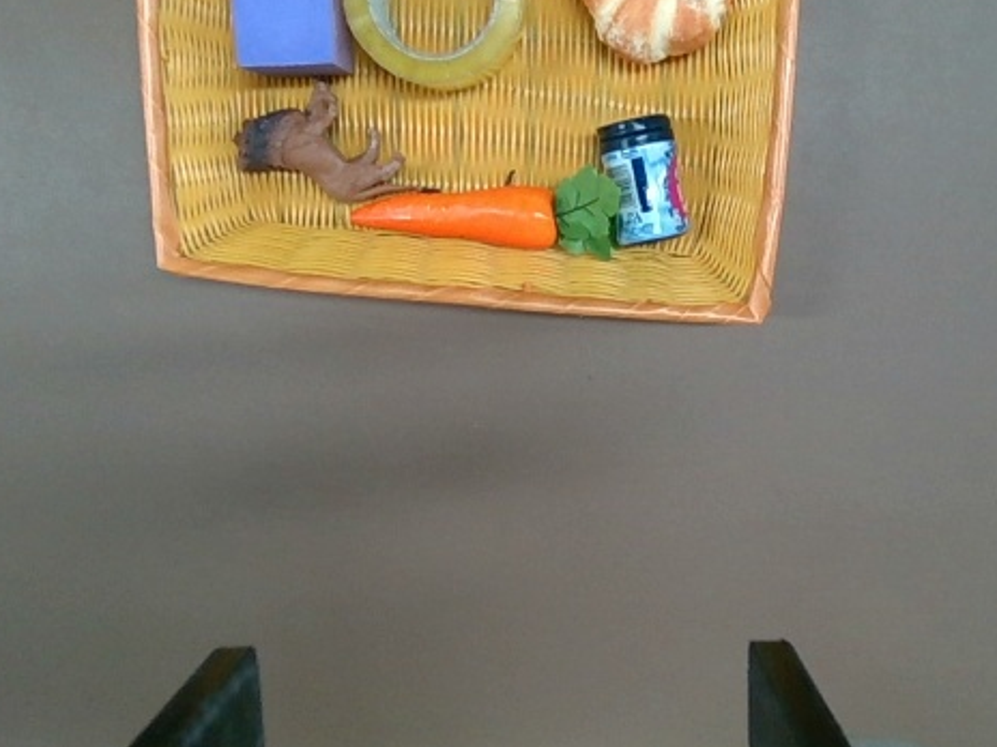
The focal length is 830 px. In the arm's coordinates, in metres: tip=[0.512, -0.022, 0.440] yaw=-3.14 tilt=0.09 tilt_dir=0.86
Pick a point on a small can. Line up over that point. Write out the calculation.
Small can: at (639, 157)
Spot straight below the gripper: (578, 322)
Gap right in the picture ≈ 0.041 m
Gap up in the picture ≈ 0.112 m
Picture right, in the arm's axes = (cos(yaw), sin(yaw)) = (cos(-3.14), sin(-3.14)) = (-1.000, -0.002)
Picture up, in the arm's axes = (-sin(yaw), cos(yaw)) = (0.002, -1.000)
Move = gap right × picture right + gap up × picture up = 0.041 × (-1.000, -0.002) + 0.112 × (0.002, -1.000) = (-0.041, -0.112) m
New position = tip + move = (0.512, -0.022) + (-0.041, -0.112) = (0.471, -0.134) m
Length of the move = √((-0.041)² + (-0.112)²) = 0.119 m
Already lined up (within 0.02 m)? 0.119 ≥ 0.02, so no
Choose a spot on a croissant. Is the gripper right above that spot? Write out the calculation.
Croissant: at (654, 7)
Spot straight below the gripper: (578, 322)
Gap right in the picture ≈ 0.049 m
Gap up in the picture ≈ 0.202 m
Picture right, in the arm's axes = (cos(yaw), sin(yaw)) = (cos(-3.14), sin(-3.14)) = (-1.000, -0.002)
Picture up, in the arm's axes = (-sin(yaw), cos(yaw)) = (0.002, -1.000)
Move = gap right × picture right + gap up × picture up = 0.049 × (-1.000, -0.002) + 0.202 × (0.002, -1.000) = (-0.049, -0.202) m
New position = tip + move = (0.512, -0.022) + (-0.049, -0.202) = (0.463, -0.224) m
Length of the move = √((-0.049)² + (-0.202)²) = 0.208 m
Lined up (within 0.02 m)? 0.208 ≥ 0.02, so no
